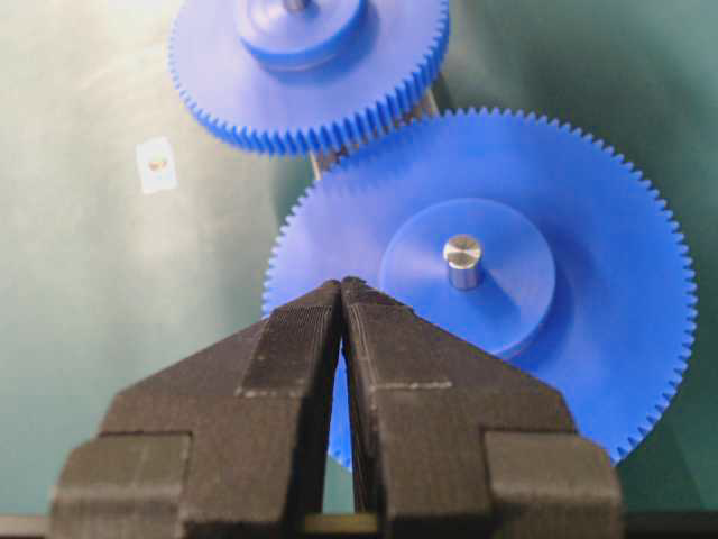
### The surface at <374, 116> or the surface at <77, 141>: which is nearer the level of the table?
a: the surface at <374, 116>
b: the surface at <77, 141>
b

